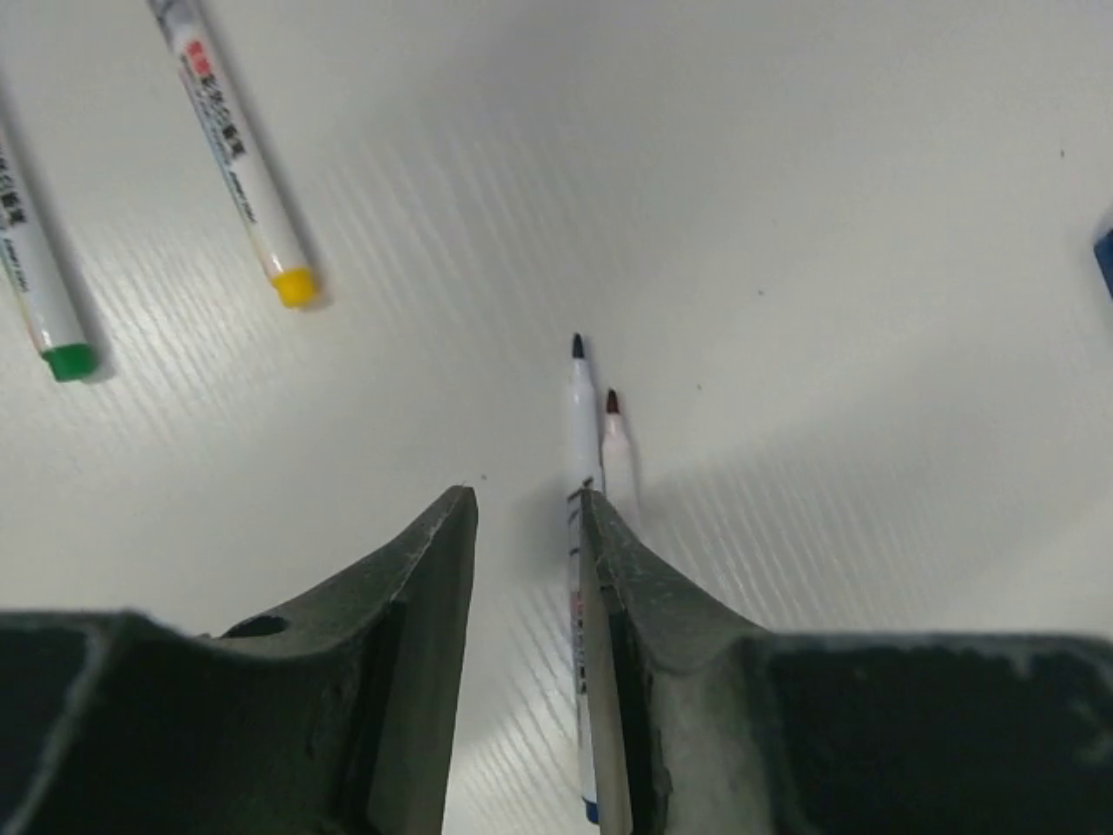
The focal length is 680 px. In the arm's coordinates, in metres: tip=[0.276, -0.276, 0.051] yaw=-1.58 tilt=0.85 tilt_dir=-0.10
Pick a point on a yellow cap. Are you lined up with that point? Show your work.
Yellow cap: pixel (296, 286)
Going straight down, the gripper lands at: (547, 487)
Offset right in the image ≈ -0.064 m
Offset up in the image ≈ 0.052 m
Image right, in the arm's axes = (cos(yaw), sin(yaw)) = (cos(-1.58), sin(-1.58)) = (-0.009, -1.000)
Image up, in the arm's axes = (-sin(yaw), cos(yaw)) = (1.000, -0.009)
Move = offset right × image right + offset up × image up = -0.064 × (-0.009, -1.000) + 0.052 × (1.000, -0.009) = (0.053, 0.064) m
Target = tip + move = (0.276, -0.276) + (0.053, 0.064) = (0.329, -0.212) m
Distance to move = √(0.053² + 0.064²) = 0.083 m
Lined up (within 0.02 m)? 0.083 ≥ 0.02, so no
